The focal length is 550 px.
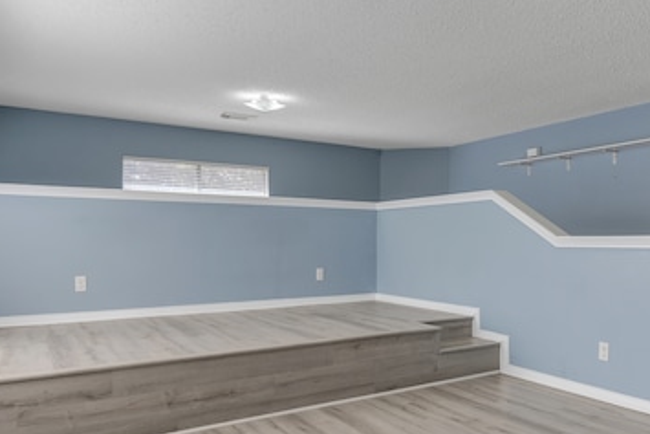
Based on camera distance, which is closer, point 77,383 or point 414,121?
point 77,383

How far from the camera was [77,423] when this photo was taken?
2880 mm

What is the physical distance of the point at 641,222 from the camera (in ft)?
16.7

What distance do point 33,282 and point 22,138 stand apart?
2.38 m

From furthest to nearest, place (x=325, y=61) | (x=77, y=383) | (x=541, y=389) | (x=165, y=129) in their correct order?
(x=165, y=129), (x=325, y=61), (x=541, y=389), (x=77, y=383)

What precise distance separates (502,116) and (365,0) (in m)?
3.15

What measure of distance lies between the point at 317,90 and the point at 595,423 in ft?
11.7

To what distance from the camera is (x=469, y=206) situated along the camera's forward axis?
4461 millimetres

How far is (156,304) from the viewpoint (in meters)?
4.83

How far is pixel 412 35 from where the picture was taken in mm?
3711

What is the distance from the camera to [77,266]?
4.64m

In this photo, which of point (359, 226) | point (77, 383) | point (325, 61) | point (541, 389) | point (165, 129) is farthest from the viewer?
point (165, 129)

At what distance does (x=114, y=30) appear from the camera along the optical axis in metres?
3.85

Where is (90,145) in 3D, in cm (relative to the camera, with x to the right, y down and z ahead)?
(-249, -75, 654)

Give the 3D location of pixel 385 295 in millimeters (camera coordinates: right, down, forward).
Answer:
(630, 804, 5524)

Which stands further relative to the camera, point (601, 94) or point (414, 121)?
point (414, 121)

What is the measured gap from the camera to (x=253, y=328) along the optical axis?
13.5 ft

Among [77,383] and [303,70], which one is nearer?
[77,383]

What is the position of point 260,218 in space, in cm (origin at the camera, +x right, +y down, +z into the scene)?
(-56, 3, 527)

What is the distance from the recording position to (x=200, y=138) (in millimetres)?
7014

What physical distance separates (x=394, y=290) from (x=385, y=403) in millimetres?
2007

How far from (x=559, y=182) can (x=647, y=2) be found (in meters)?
3.26

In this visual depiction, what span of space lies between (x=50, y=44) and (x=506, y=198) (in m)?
3.40
